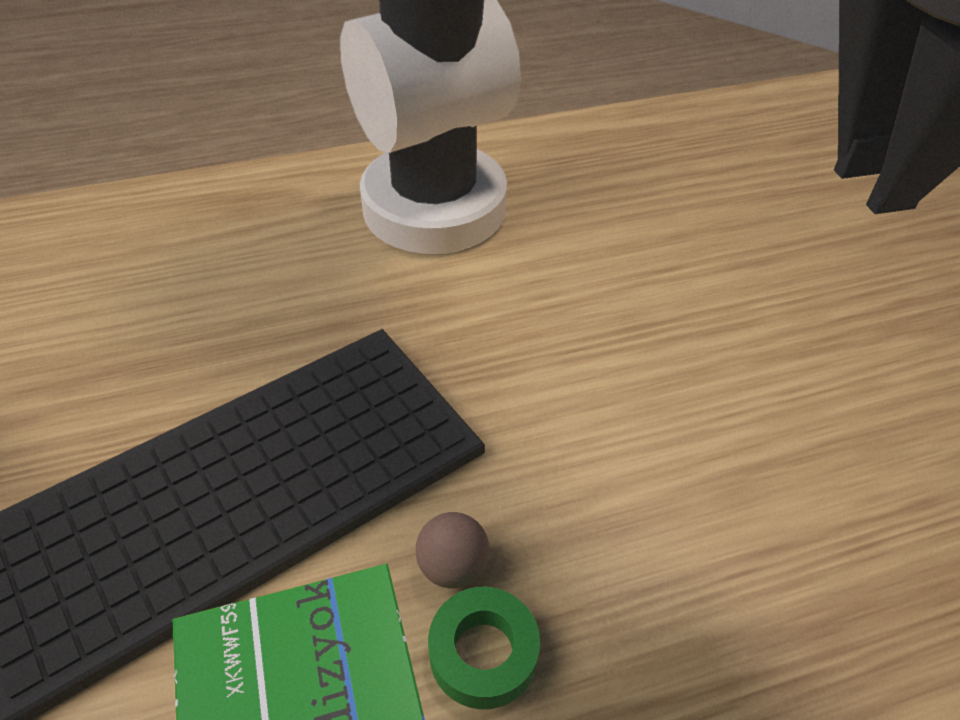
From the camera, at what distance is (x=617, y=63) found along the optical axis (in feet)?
7.86

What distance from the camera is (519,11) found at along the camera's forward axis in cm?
263.2

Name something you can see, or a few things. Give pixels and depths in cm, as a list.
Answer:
- ball (452, 550): 42.3 cm

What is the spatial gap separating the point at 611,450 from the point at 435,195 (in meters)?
0.26

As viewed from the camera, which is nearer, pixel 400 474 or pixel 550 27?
pixel 400 474

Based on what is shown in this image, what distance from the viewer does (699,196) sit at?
2.335 ft

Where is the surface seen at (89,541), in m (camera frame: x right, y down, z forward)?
(-0.228, 0.106, 0.450)

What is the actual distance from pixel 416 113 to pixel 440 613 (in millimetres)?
342

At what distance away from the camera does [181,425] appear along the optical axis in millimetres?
511

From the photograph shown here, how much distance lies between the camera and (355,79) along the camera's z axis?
0.59 metres

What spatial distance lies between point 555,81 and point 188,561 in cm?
213.8

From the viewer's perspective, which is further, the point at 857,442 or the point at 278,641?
the point at 857,442

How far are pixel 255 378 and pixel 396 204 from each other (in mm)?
189

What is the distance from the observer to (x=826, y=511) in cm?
49.0

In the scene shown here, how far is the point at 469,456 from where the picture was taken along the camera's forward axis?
1.653 ft

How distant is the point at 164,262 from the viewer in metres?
0.64

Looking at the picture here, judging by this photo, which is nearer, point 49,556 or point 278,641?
point 278,641

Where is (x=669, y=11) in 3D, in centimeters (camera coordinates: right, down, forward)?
(65.0, -119.6, 264.8)
